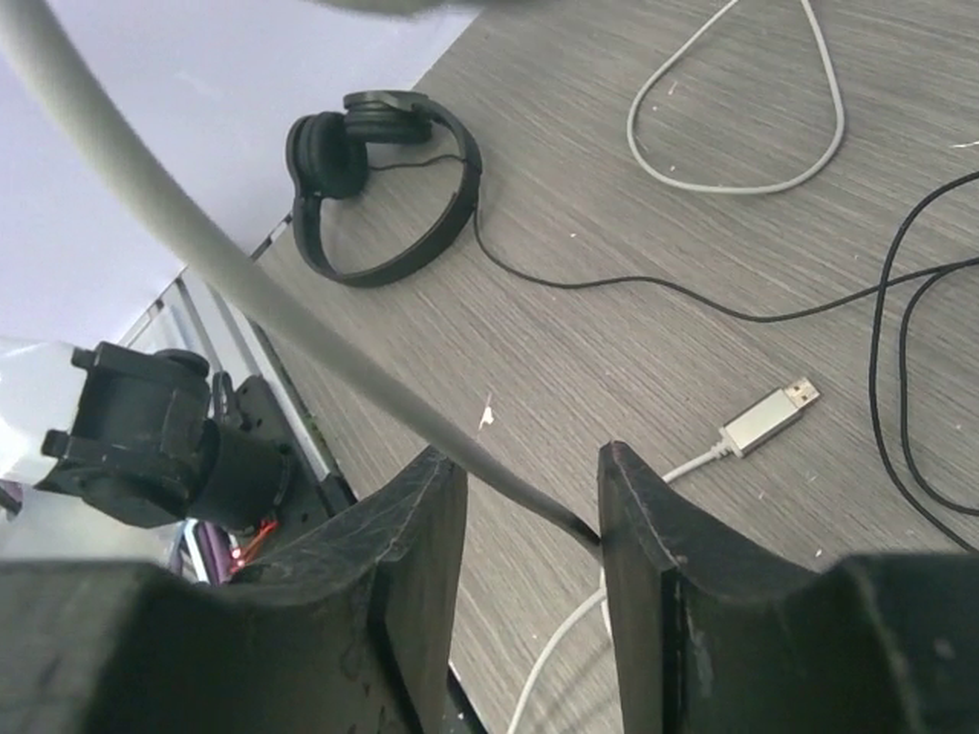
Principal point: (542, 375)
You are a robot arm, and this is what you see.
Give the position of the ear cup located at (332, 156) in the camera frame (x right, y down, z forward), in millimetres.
(-166, -172, 520)
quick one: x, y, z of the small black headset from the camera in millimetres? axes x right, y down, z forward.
(-118, -195, 496)
